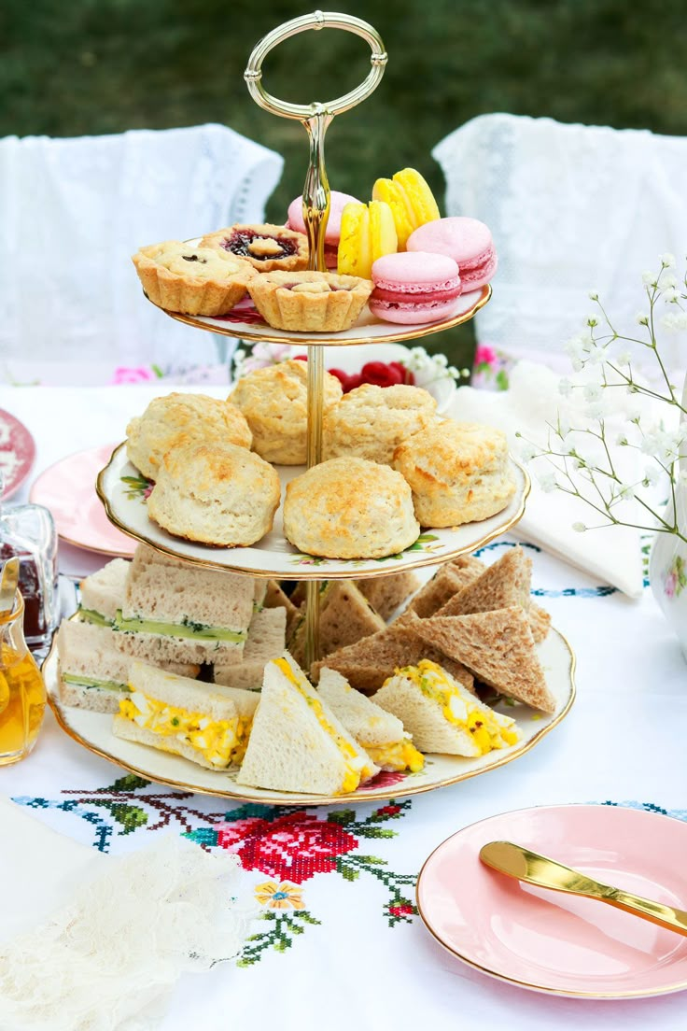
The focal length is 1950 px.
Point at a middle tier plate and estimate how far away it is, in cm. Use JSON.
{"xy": [276, 545], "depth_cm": 98.4}
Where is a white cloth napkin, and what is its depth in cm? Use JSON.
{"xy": [555, 504], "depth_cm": 125.2}
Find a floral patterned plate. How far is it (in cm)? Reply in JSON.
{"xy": [371, 791], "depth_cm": 95.8}
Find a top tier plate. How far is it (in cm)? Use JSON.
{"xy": [348, 335], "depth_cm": 94.0}
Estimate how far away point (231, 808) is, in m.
0.981
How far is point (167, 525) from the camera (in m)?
0.975
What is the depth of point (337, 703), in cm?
100.1
